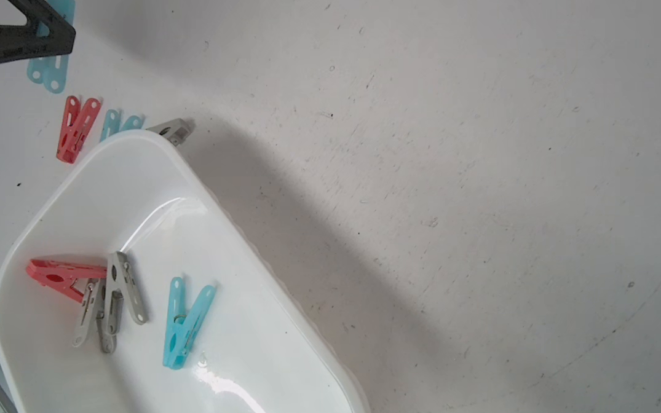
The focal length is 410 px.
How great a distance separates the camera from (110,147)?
0.791ft

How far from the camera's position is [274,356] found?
0.795ft

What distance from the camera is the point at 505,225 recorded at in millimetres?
242

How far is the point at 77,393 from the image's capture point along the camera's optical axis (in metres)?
0.237

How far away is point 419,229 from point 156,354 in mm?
184

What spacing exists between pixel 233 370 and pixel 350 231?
10.9cm

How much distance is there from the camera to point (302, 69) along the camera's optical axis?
294 mm

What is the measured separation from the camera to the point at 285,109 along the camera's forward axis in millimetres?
287

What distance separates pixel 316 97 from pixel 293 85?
0.066ft

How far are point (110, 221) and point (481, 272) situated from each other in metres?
0.241

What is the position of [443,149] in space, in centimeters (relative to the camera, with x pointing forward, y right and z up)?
(26.0, 6.3, 3.0)

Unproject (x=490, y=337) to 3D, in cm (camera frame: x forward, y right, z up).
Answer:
(22.7, 8.0, -6.4)

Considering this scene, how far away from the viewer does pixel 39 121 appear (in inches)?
13.24

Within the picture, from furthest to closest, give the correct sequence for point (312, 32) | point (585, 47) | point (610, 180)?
point (312, 32), point (585, 47), point (610, 180)

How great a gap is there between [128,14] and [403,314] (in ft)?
1.042

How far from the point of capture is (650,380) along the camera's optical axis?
0.694ft

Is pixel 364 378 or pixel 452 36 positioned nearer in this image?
pixel 364 378

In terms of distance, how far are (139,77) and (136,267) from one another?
14.7 cm

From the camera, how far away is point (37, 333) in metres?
0.239

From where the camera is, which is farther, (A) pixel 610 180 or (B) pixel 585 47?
(B) pixel 585 47

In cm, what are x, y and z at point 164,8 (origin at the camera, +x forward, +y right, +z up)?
(33.5, -13.8, 15.2)

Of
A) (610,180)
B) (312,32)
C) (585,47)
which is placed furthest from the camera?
(312,32)

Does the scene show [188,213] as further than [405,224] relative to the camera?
Yes
